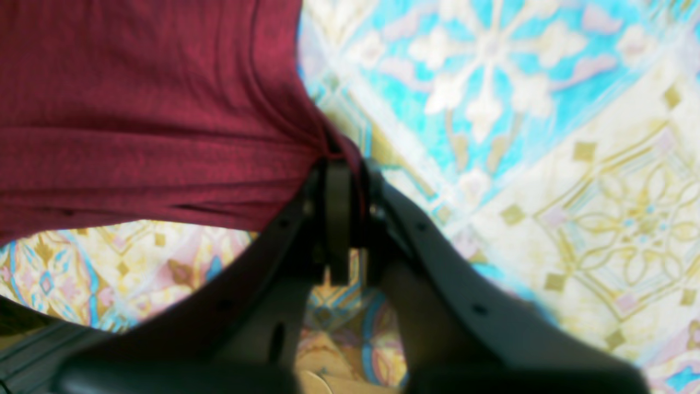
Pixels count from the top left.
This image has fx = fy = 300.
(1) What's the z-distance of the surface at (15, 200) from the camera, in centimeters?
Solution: 15.2 centimeters.
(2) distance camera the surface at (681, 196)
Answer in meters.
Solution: 0.108 meters.
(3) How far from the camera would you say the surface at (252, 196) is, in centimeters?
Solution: 13.3 centimeters.
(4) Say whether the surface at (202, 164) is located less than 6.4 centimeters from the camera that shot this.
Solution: Nope.
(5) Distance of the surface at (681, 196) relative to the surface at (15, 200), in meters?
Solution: 0.299 meters.
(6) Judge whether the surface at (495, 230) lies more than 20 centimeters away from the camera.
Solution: Nope.
